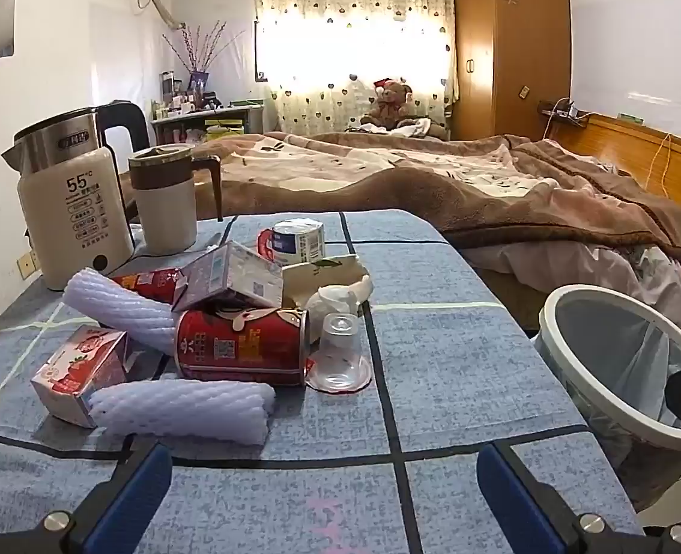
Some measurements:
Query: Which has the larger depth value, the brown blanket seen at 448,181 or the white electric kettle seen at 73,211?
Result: the brown blanket
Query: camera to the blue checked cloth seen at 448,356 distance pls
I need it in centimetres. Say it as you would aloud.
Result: twenty-seven centimetres
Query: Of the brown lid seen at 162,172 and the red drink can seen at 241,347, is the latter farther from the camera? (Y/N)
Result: N
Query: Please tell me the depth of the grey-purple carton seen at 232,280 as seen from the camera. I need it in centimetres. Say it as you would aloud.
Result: twenty-three centimetres
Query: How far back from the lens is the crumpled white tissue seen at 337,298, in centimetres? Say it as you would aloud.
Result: twenty-six centimetres
